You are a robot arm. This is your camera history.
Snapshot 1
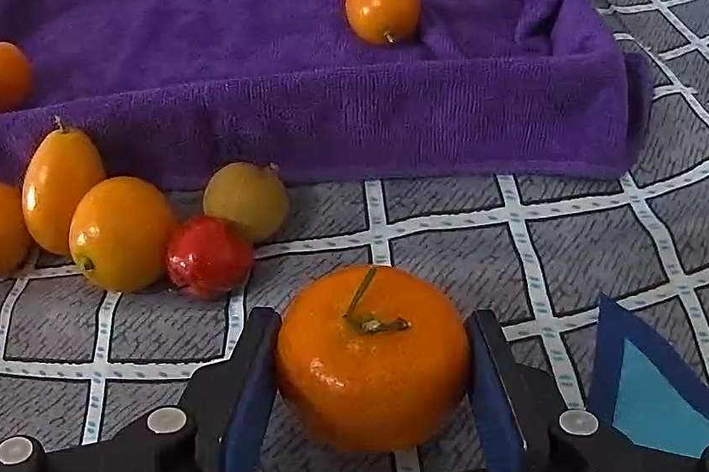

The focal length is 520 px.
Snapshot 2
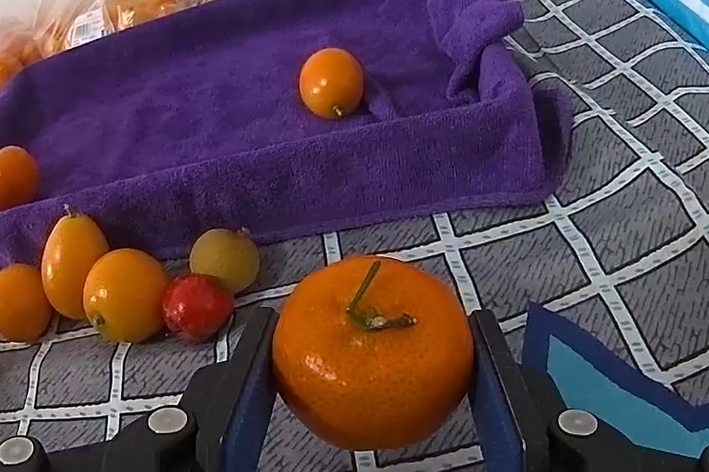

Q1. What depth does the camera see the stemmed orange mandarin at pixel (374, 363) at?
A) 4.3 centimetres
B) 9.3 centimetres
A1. B

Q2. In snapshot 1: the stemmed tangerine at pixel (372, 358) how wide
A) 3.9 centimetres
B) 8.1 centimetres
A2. A

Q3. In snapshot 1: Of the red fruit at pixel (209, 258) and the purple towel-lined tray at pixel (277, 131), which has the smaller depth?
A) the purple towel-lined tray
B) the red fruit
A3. B

